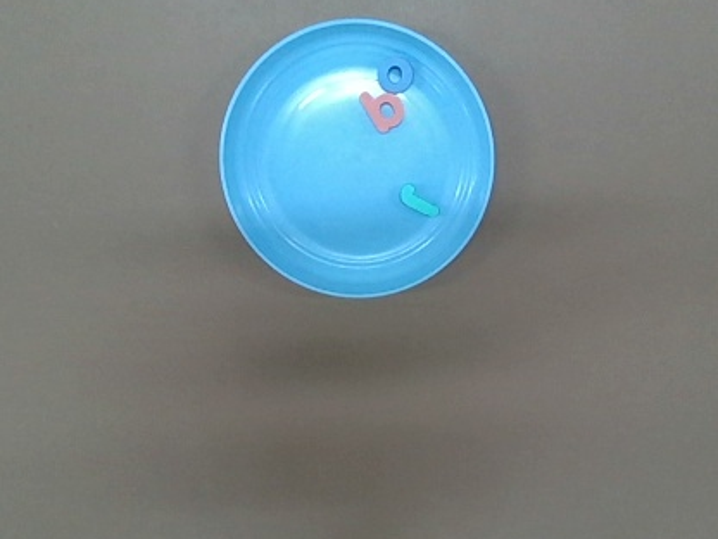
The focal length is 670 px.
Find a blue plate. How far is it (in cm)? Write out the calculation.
Position in the image: (356, 182)
Edge pixels: (356, 19), (356, 296)
Apparent span = 296 - 19 = 277 px
Real span ~ 19.7 cm
Distance from the camera = focal length * real span / apparent span = 670 * 19.7 / 277 = 47.6 cm
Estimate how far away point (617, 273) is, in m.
0.535
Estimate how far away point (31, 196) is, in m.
0.511
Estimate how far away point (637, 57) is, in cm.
48.3
